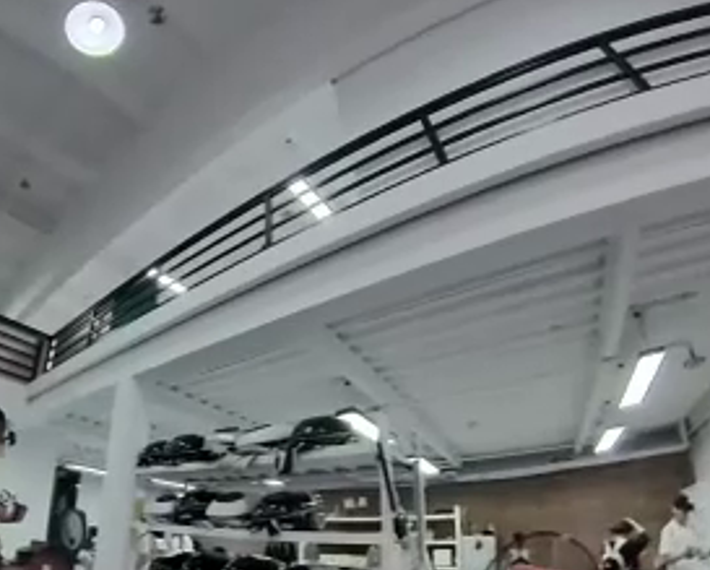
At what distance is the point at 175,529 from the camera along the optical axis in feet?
6.177

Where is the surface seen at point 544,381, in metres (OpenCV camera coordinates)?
(1.899, 0.831, 3.977)

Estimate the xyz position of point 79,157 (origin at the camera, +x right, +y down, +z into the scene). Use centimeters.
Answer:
(-357.1, -205.0, 466.3)

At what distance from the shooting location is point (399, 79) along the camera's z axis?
3401mm

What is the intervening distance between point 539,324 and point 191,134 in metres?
3.843

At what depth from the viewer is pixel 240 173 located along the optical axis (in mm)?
4557

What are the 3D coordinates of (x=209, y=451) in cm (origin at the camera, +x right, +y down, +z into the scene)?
(-84.2, 100.6, 213.5)

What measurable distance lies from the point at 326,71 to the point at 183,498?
12.559 feet

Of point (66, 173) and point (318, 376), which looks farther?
point (66, 173)

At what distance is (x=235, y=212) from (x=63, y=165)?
3.539 metres

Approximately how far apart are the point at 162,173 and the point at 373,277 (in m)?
3.374

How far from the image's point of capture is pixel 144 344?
108.93 inches

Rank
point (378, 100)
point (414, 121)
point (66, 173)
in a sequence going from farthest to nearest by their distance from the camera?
point (66, 173) → point (378, 100) → point (414, 121)

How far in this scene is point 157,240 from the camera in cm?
491.9

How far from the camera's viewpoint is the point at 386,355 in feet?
11.143

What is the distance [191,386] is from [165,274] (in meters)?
1.178

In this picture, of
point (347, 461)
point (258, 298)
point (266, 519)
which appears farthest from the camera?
point (258, 298)

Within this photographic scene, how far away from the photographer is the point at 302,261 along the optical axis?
2333 mm

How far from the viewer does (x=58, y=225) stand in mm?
5338

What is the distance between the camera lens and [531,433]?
5.410 meters

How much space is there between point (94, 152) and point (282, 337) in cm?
438.1

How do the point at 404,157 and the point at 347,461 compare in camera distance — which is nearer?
the point at 347,461

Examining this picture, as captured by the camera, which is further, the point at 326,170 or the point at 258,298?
the point at 326,170
